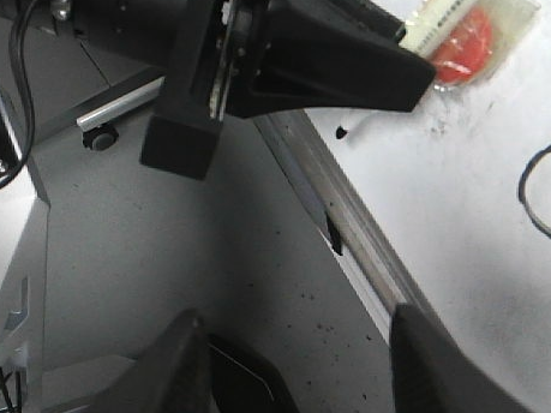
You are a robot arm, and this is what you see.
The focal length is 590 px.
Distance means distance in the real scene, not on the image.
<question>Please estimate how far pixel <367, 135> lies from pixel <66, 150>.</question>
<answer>Roughly 1299 millimetres in a straight line.</answer>
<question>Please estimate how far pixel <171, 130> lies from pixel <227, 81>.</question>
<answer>Roughly 38 millimetres in a straight line.</answer>
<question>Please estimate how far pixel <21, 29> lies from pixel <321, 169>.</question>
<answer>Roughly 148 millimetres in a straight line.</answer>
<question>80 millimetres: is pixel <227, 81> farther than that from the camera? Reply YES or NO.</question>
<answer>YES</answer>
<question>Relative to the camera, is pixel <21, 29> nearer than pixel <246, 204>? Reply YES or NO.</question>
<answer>YES</answer>
